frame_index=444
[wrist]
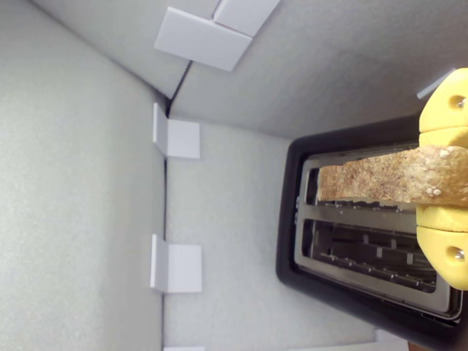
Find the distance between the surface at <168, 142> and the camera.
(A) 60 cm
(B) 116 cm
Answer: A
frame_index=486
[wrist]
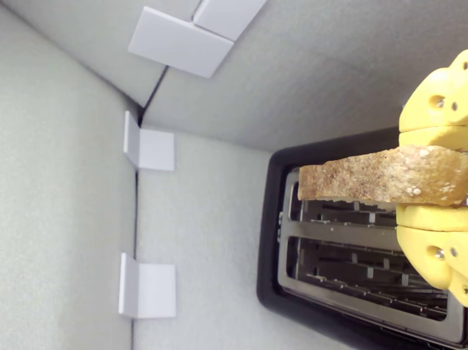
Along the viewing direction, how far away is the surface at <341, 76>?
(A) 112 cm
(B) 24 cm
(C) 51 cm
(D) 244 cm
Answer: C
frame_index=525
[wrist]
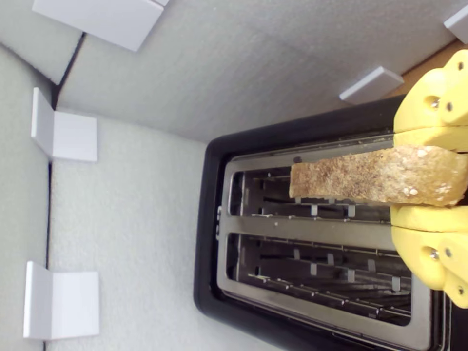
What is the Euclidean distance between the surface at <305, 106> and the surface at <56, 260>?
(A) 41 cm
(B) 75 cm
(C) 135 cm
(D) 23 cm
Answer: A
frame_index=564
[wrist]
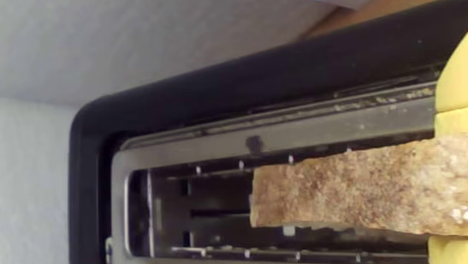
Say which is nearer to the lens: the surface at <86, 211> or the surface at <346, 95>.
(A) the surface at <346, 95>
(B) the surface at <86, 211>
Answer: A
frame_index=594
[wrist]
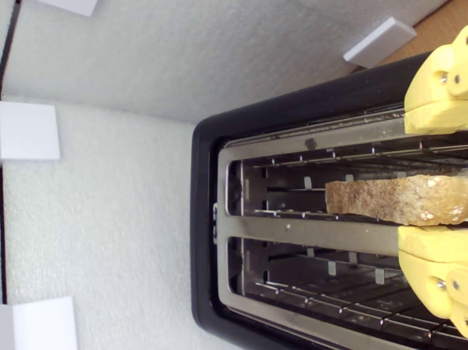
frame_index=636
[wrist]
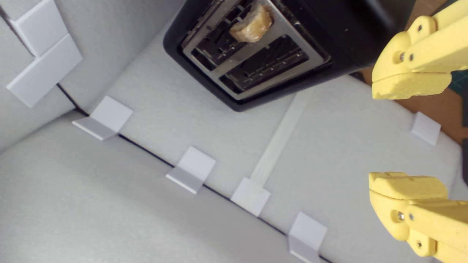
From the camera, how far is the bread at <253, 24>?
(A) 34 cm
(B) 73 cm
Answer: A
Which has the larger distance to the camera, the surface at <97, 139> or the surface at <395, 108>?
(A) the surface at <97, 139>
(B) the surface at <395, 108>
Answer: B
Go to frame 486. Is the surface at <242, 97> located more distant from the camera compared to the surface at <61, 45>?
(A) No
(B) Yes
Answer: B
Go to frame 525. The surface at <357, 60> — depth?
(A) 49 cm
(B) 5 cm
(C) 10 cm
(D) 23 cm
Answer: A
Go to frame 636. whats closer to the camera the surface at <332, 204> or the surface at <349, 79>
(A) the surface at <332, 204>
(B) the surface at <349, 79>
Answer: A
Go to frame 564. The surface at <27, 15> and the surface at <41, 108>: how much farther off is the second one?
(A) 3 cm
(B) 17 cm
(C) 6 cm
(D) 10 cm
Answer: D
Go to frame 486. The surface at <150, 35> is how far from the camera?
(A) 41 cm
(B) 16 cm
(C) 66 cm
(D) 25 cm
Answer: A
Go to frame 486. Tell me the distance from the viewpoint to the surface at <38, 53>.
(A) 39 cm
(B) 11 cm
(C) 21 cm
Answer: A
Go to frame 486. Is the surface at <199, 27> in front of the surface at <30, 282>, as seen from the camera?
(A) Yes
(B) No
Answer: B
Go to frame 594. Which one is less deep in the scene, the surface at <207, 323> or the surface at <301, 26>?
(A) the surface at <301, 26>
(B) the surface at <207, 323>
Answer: B
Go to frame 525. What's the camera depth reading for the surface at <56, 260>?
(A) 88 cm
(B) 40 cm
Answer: B
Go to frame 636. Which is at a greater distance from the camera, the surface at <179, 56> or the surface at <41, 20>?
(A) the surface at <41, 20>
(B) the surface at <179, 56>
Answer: B
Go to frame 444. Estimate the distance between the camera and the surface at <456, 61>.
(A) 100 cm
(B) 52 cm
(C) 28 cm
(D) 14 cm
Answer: B
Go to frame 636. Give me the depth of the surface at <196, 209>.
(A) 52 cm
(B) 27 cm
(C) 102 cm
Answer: A
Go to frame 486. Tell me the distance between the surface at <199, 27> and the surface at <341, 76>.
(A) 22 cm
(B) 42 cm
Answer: A
